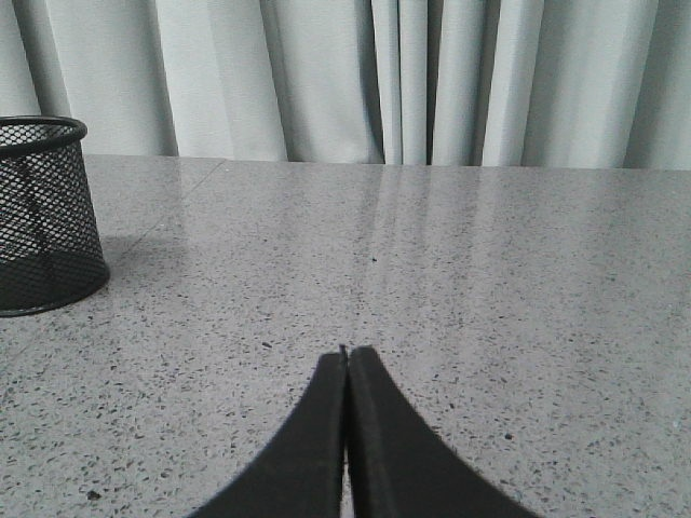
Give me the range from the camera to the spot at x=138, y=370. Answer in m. Roughly 0.259 m.
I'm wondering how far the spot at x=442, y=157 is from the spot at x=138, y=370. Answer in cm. Roughly 45.6 cm.
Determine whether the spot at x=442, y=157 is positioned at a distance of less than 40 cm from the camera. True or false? False.
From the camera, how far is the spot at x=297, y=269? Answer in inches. Roughly 14.2 in.
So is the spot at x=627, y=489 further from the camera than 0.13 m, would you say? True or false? True.
